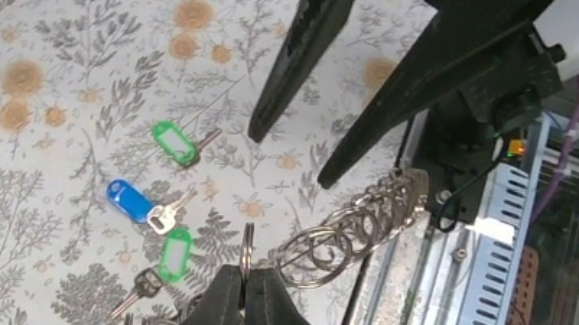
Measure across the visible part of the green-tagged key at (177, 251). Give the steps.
Real size ≈ 4.7 cm
Endpoints: (170, 280), (184, 229)
Apparent size = √((184 − 170)² + (280 − 229)²) = 53 px
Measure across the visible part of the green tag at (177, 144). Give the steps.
Real size ≈ 5.0 cm
Endpoints: (157, 124), (193, 160)
Apparent size = √((193 − 157)² + (160 − 124)²) = 51 px
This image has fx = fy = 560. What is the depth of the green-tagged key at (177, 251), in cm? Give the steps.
Depth = focal length × real size ÷ apparent size = 560 × 4.7 ÷ 53 = 49.7 cm
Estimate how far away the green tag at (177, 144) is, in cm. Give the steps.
Depth = focal length × real size ÷ apparent size = 560 × 5.0 ÷ 51 = 54.9 cm
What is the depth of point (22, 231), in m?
0.497
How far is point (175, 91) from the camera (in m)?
0.548
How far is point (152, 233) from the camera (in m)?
0.502
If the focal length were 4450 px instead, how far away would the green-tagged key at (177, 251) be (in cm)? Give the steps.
Depth = focal length × real size ÷ apparent size = 4450 × 4.7 ÷ 53 = 394.6 cm
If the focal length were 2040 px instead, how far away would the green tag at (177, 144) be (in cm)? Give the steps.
Depth = focal length × real size ÷ apparent size = 2040 × 5.0 ÷ 51 = 200.0 cm
